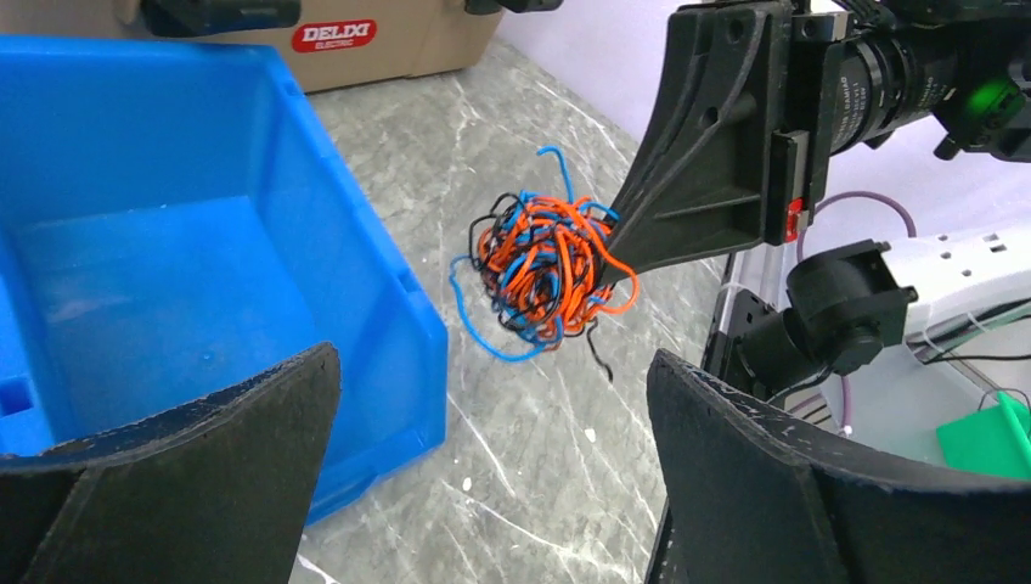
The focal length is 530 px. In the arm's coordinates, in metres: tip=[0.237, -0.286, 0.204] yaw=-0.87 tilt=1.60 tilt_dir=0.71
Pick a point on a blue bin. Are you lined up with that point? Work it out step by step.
Blue bin: pixel (198, 252)
Spot straight below the gripper: (355, 537)
Gap right in the image: about -0.131 m
Gap up in the image: about 0.149 m
Image right, in the arm's axes = (cos(yaw), sin(yaw)) = (cos(-0.87), sin(-0.87)) = (0.645, -0.764)
Image up, in the arm's axes = (-sin(yaw), cos(yaw)) = (0.764, 0.645)
Move = gap right * image right + gap up * image up = -0.131 * (0.645, -0.764) + 0.149 * (0.764, 0.645) = (0.029, 0.196) m
Target = tip + move = (0.237, -0.286) + (0.029, 0.196) = (0.266, -0.090) m
Length of the move = sqrt(0.029^2 + 0.196^2) = 0.198 m
Lined up (within 0.02 m)? 0.198 >= 0.02, so no
